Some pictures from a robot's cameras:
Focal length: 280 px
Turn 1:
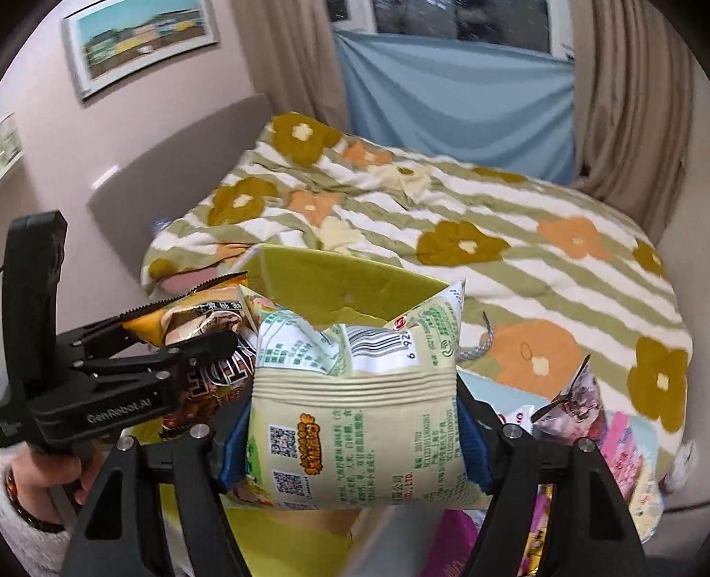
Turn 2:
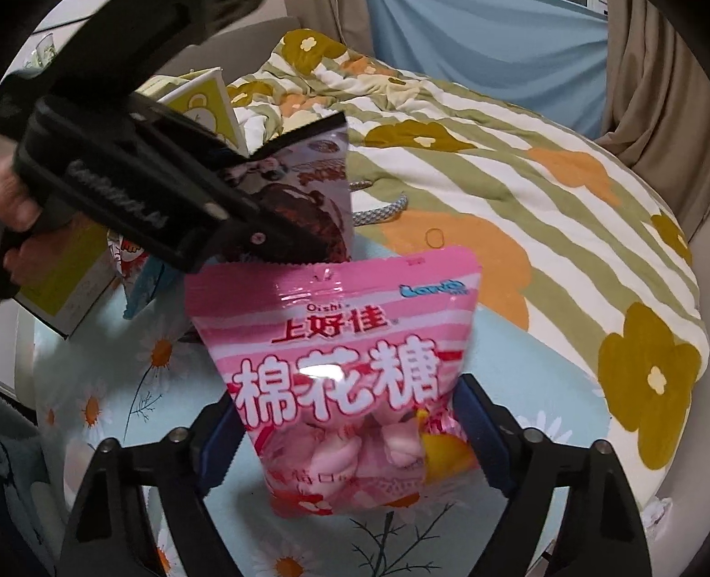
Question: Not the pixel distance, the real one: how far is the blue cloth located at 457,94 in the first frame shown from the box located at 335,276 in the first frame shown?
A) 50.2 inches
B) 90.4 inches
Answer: A

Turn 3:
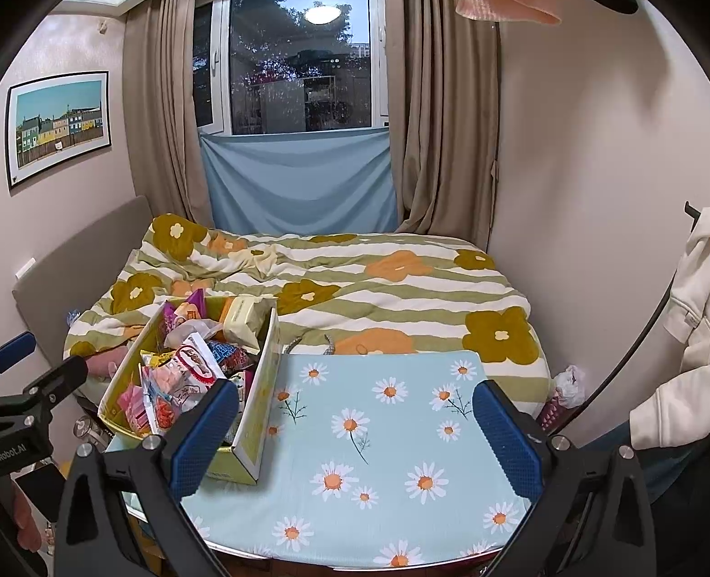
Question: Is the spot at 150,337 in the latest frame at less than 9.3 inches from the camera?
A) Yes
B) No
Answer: B

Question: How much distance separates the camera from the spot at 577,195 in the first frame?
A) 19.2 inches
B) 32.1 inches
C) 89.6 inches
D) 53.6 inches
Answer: B

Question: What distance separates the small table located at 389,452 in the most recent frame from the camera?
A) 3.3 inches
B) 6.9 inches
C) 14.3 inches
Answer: C

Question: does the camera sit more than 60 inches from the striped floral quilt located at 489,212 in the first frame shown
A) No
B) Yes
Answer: A

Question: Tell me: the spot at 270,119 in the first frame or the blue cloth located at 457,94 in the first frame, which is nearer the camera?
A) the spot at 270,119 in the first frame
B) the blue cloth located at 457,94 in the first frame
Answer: B

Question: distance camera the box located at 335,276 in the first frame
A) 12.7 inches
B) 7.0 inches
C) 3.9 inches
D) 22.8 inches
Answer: A

